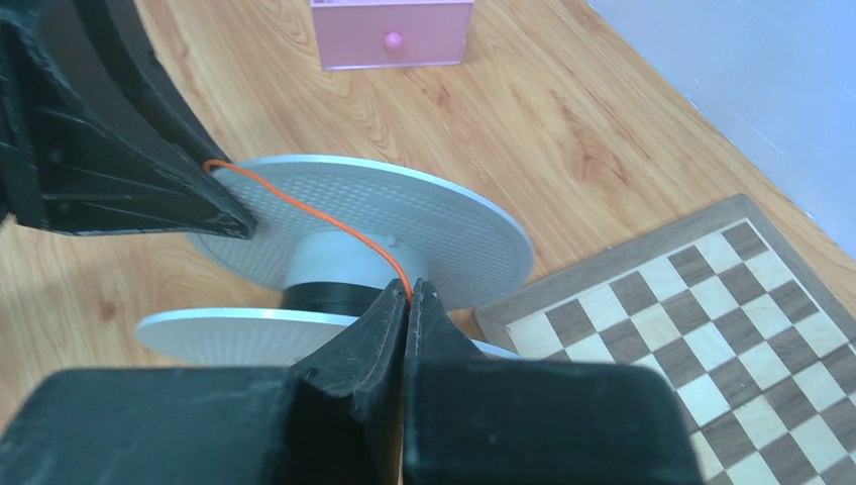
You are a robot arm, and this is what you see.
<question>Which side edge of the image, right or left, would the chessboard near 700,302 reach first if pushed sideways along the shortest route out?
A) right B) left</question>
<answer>A) right</answer>
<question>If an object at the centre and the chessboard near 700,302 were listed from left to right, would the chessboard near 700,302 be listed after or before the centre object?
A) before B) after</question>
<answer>B) after</answer>
